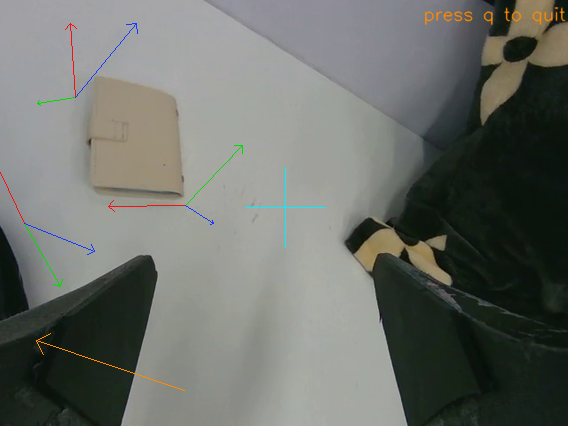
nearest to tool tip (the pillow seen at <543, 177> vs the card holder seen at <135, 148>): card holder
